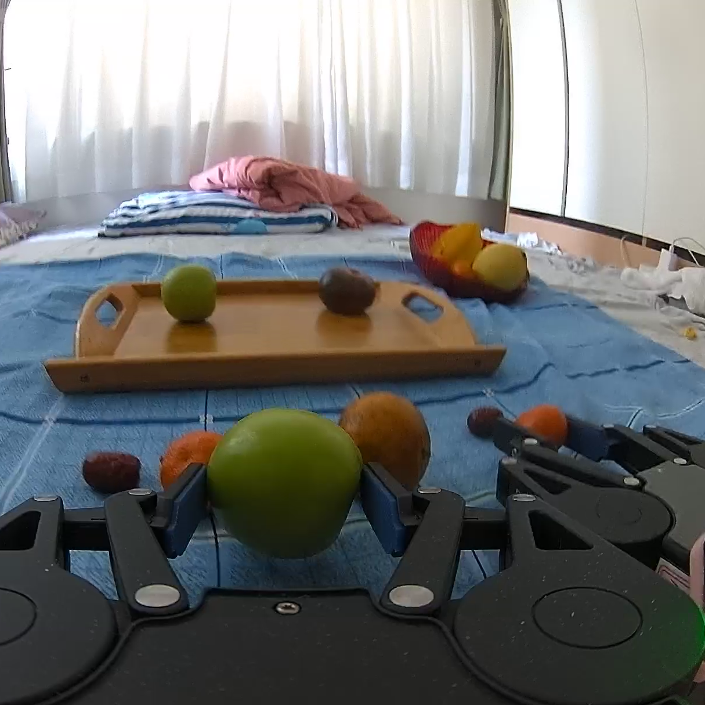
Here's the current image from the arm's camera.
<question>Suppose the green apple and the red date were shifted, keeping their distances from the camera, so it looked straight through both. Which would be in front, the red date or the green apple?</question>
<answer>the green apple</answer>
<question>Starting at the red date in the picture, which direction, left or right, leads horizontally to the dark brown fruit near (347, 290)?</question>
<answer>right</answer>
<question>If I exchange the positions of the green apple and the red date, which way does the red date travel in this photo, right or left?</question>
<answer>right</answer>
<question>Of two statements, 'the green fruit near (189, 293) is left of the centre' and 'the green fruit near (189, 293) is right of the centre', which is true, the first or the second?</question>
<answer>the first</answer>
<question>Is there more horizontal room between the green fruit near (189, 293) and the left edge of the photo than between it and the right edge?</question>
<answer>no</answer>
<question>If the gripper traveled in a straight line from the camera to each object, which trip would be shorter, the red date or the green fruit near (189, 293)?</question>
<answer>the red date</answer>
